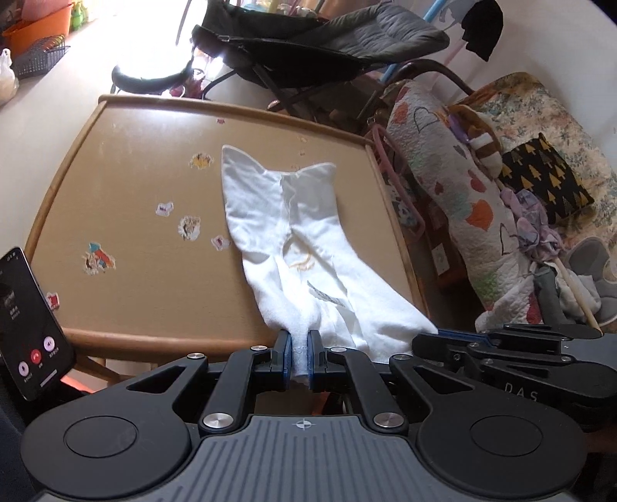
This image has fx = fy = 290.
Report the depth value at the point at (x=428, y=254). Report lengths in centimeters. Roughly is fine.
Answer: I'd say 115 cm.
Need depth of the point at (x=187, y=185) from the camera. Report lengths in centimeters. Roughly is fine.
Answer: Approximately 32 cm.
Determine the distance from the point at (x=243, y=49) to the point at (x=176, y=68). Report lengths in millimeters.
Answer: About 347 mm apart.
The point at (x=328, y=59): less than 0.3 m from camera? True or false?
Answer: False.
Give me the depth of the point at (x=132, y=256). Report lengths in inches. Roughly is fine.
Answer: Its depth is about 10 in.
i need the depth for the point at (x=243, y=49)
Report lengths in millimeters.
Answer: The depth is 595 mm.
